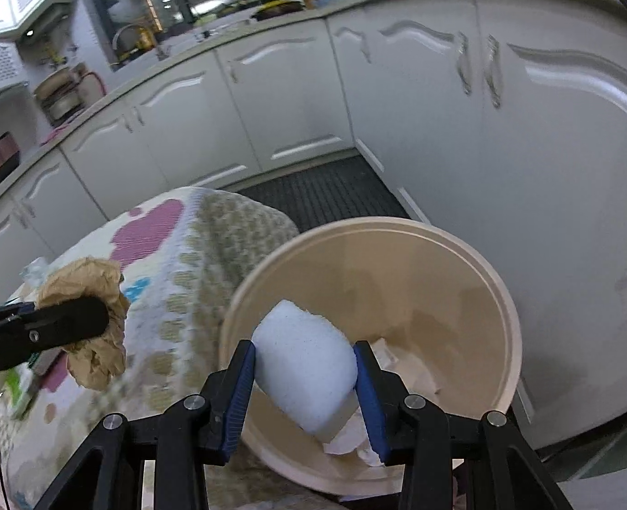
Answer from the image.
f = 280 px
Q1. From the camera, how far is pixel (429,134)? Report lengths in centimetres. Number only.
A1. 55.7

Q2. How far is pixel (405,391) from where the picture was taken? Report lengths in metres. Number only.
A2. 0.082

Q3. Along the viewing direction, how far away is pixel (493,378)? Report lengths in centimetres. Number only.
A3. 18.5

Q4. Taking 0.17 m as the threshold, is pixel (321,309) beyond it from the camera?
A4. Yes.

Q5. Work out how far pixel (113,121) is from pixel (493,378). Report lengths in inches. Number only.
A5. 59.1

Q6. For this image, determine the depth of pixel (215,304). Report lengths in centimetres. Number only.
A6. 23.7

